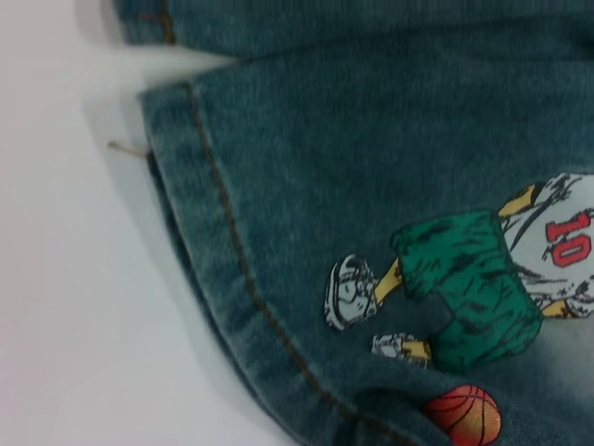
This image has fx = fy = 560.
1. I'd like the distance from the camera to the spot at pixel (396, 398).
20.1 cm
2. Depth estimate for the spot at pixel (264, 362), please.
19.1 cm
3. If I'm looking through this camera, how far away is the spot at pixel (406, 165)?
21.5 cm
